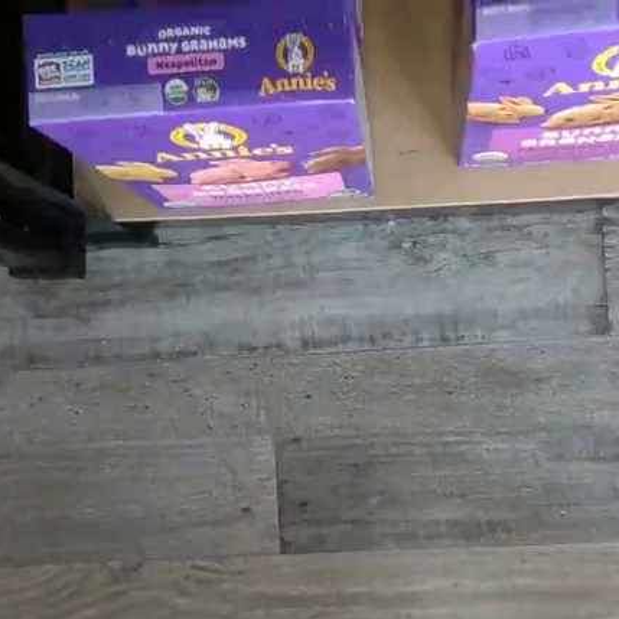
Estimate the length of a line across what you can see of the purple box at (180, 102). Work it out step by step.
Actual span ≈ 13.9 cm
Edges: (29, 108), (362, 96)
Span in the image = sqrt((362 - 29)^2 + (108 - 96)^2) = 333 px
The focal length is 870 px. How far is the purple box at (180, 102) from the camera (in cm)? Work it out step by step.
Depth = focal length * actual span / span in the image = 870 * 13.9 / 333 = 36.3 cm
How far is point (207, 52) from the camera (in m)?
0.359
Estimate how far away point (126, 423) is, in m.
0.635
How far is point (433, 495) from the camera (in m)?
0.612
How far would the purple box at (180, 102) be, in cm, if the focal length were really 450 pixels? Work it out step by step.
Depth = focal length * actual span / span in the image = 450 * 13.9 / 333 = 18.8 cm
